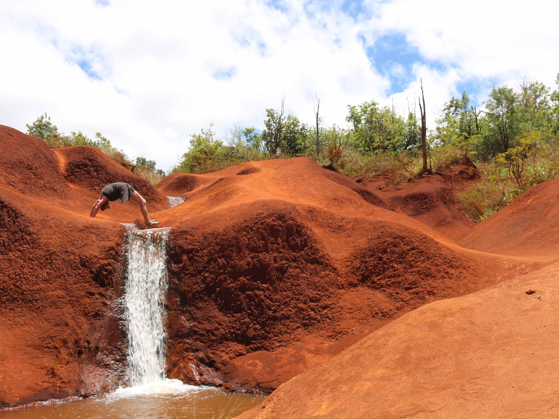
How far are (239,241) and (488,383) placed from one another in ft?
15.4

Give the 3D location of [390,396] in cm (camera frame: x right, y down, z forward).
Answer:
(85, 143, 296)

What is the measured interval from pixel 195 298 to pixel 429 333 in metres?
4.04

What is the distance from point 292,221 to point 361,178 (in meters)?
14.4

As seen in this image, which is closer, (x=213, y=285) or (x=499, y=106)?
(x=213, y=285)

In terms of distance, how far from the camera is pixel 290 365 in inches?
227

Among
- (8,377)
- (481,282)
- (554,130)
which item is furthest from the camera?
(554,130)

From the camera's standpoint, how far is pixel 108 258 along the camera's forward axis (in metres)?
6.52

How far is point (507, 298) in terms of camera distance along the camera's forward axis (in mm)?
3880

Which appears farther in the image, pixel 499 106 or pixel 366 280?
pixel 499 106

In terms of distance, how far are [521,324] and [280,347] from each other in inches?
145

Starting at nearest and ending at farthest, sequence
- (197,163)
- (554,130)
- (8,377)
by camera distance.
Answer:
(8,377) < (554,130) < (197,163)

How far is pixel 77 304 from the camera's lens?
603 centimetres

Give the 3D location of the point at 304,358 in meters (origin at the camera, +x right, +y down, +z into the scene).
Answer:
(0.37, 2.24, 5.85)

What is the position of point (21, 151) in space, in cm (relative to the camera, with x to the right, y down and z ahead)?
(-580, -131, 875)

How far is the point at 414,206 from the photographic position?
17.0 m

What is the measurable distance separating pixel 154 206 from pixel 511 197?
40.4ft

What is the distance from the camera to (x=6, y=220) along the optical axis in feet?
21.1

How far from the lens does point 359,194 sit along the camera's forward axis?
1401 cm

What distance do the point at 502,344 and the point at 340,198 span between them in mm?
6890

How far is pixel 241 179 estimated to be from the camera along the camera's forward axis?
11.4 meters

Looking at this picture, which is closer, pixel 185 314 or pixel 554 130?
pixel 185 314

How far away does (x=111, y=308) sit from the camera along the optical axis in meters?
6.23
